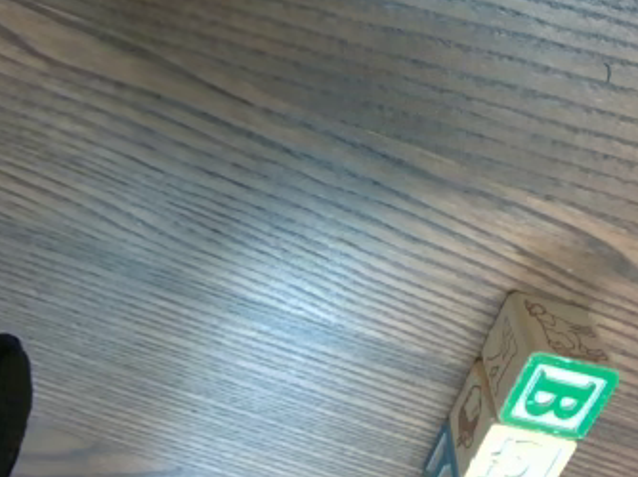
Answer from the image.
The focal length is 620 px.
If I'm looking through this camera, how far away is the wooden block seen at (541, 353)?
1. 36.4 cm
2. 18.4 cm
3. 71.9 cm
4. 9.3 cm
2
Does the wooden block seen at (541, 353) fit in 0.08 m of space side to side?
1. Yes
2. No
1
